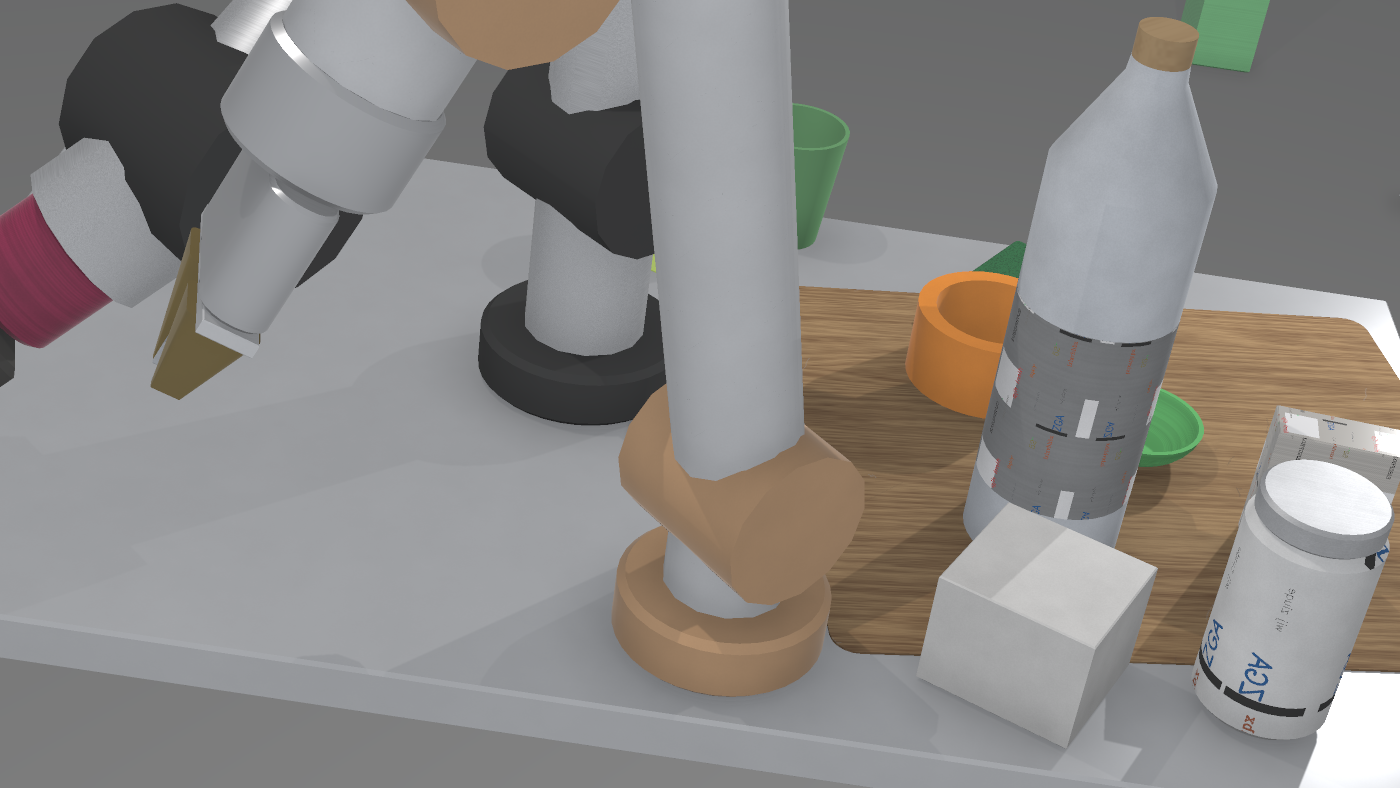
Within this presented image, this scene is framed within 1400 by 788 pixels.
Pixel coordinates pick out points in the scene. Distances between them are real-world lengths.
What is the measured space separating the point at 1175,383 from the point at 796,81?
8.629ft

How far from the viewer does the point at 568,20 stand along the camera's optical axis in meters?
0.731

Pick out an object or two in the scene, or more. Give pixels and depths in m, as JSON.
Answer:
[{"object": "jar", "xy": [1292, 599], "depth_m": 1.043}]

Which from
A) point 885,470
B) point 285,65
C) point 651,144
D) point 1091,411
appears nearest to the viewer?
point 285,65

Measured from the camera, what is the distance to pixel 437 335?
4.345 ft

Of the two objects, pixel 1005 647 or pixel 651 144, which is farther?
pixel 1005 647

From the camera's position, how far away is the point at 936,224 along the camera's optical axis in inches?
139.51

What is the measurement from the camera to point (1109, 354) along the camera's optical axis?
1111mm

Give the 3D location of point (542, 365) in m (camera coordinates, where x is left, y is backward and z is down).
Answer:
(0.092, -1.246, -0.017)

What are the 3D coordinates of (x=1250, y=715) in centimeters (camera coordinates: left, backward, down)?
(-27.9, -108.5, 16.3)

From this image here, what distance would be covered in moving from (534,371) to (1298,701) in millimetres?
463

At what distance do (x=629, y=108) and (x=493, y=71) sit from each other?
8.881 feet

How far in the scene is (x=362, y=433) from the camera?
48.33 inches

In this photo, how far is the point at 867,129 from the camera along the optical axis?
12.510 ft

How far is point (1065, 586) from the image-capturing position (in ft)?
3.524

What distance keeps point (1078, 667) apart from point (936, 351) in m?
0.314

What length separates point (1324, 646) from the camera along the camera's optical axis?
41.62 inches

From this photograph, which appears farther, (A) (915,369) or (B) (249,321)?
(A) (915,369)
